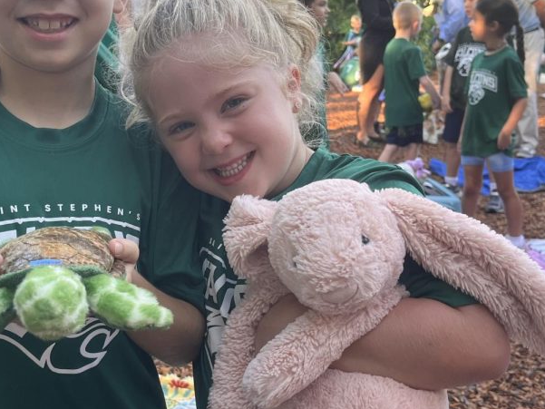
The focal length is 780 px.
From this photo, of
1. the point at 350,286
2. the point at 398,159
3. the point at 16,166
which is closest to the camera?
the point at 350,286

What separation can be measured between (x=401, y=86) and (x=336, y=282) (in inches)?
284

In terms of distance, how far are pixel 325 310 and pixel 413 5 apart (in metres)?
7.69

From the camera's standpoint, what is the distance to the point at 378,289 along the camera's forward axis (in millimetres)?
1218

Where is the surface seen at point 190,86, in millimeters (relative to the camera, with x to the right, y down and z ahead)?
(-150, -216, 1423)

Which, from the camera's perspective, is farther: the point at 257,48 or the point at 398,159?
the point at 398,159

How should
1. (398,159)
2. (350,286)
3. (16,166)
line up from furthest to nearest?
1. (398,159)
2. (16,166)
3. (350,286)

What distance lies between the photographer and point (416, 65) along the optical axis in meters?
8.31

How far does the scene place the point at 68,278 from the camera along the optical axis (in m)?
1.05

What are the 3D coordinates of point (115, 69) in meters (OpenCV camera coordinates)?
(-0.34, -0.29, 1.68)

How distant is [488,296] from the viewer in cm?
127

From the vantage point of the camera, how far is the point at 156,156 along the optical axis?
1.58 meters

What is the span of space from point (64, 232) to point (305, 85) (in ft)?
2.25

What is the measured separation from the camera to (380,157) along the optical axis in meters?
8.66

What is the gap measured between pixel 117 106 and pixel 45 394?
0.60m

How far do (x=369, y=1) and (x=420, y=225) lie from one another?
865 centimetres

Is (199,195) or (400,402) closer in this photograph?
(400,402)

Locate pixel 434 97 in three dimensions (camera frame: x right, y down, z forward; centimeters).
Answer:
(182, -121, 901)

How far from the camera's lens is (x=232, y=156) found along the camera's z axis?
1.43 m

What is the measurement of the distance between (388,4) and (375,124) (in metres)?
1.76

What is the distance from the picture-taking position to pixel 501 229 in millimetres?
7023

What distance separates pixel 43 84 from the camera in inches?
59.8

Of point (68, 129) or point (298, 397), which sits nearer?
point (298, 397)
